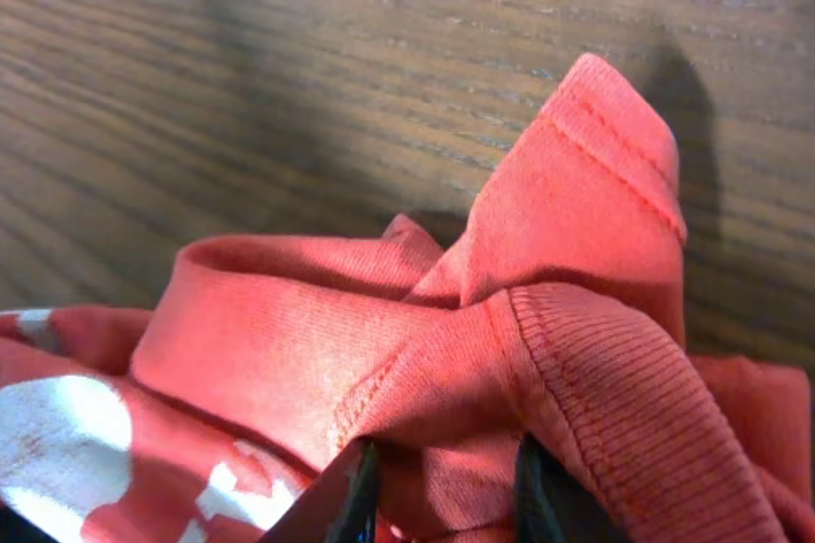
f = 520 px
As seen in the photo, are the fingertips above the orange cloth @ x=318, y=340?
No.

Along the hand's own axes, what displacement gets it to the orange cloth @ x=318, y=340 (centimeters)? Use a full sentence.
Your fingertips get to the orange cloth if you move the hand 2.7 centimeters to the left, 1.6 centimeters up and 2.1 centimeters forward.

